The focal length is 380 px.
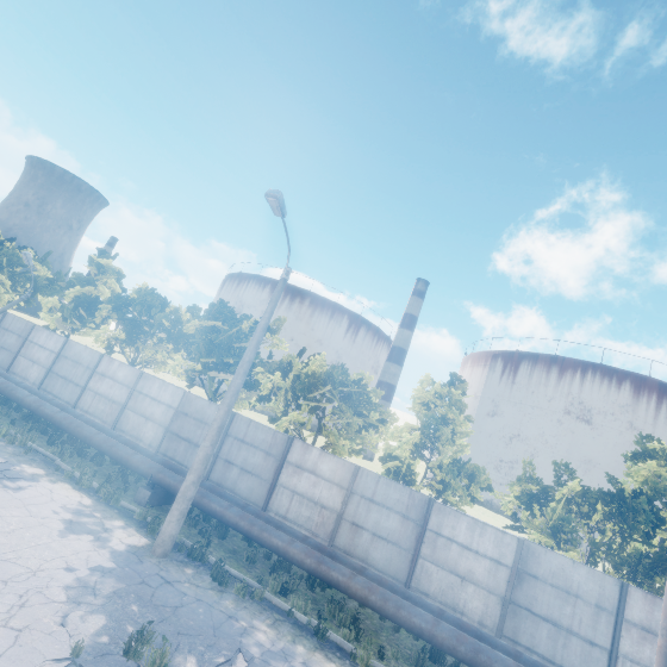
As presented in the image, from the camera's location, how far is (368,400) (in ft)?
64.3

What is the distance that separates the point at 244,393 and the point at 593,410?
68140mm

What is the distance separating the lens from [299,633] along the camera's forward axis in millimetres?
9736

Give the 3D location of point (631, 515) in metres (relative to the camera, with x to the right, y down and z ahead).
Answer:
(10.46, 6.36, 13.36)

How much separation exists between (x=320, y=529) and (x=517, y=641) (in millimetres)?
6859

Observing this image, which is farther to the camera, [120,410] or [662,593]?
[120,410]

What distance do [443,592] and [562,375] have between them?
69113mm

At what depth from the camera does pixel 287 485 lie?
1524 cm

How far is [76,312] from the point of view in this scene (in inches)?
1147

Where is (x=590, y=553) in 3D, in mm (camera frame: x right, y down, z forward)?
(8835, 7543, 13211)

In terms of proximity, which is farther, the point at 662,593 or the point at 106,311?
the point at 106,311

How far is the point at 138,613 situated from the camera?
8.11m

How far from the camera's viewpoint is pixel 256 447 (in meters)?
16.0

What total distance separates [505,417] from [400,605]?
71.3 metres

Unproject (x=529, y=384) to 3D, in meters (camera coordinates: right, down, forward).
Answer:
(37.86, 9.75, 72.96)

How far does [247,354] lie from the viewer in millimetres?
11868

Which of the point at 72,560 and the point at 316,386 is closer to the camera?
the point at 72,560

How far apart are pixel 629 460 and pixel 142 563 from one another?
2107cm

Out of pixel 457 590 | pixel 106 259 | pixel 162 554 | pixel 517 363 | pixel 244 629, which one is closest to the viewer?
pixel 244 629

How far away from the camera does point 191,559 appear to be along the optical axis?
36.9 ft

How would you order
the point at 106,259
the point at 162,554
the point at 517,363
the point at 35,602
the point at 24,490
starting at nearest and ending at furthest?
the point at 35,602, the point at 162,554, the point at 24,490, the point at 106,259, the point at 517,363

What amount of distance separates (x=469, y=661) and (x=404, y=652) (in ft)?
6.39

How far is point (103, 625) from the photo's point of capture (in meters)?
7.49
